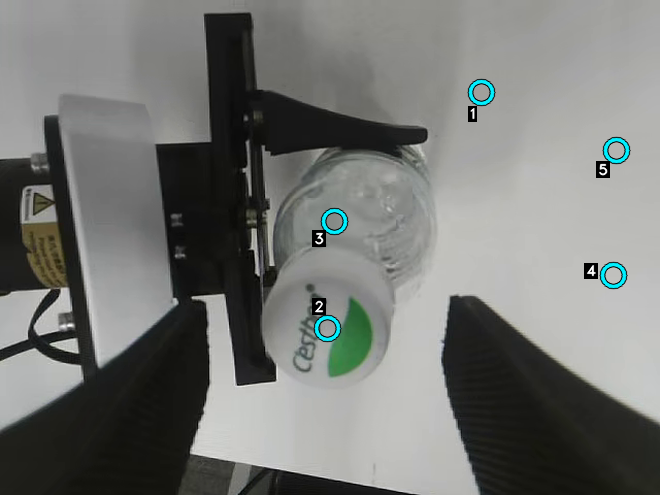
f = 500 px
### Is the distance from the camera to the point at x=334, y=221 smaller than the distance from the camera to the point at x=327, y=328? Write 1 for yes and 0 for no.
0

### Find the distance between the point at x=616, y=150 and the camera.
27.4 cm

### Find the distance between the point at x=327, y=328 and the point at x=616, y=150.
22.4 cm

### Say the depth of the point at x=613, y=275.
28.7 cm

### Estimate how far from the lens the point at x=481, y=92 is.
28.5 cm

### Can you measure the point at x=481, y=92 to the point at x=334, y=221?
14.8 cm

